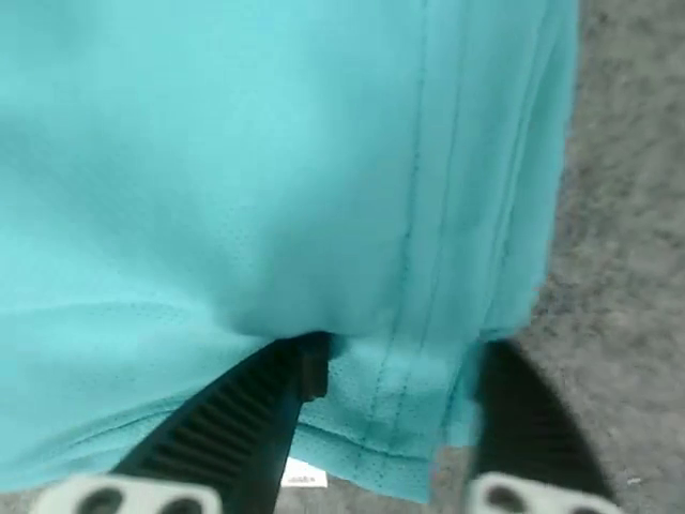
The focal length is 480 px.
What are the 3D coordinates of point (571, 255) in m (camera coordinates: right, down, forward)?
(0.049, 0.000, 0.110)

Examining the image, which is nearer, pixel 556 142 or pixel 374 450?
pixel 556 142

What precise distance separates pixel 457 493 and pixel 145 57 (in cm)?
14.2

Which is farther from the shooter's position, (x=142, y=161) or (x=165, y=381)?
(x=165, y=381)

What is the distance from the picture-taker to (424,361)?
119mm

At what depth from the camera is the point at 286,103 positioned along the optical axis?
0.096m

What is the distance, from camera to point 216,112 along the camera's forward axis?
0.098 meters

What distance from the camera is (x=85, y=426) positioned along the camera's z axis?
0.431 ft

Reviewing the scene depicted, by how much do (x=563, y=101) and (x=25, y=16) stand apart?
0.339 feet

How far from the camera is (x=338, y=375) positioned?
0.405 feet

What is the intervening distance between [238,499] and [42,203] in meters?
0.077

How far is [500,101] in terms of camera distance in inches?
3.58

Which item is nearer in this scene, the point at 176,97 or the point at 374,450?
the point at 176,97

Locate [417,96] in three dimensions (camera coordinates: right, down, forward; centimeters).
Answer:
(1.2, -3.1, 9.2)

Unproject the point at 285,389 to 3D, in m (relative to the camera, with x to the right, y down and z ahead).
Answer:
(-0.015, 0.029, 0.105)

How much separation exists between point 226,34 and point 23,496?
15.7cm

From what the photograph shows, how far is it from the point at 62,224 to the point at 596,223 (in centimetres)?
11.9

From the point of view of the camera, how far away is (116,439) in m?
0.133

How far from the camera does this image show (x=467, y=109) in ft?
0.303

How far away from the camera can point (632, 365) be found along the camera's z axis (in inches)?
4.84

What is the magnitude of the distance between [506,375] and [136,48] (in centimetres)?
10.0
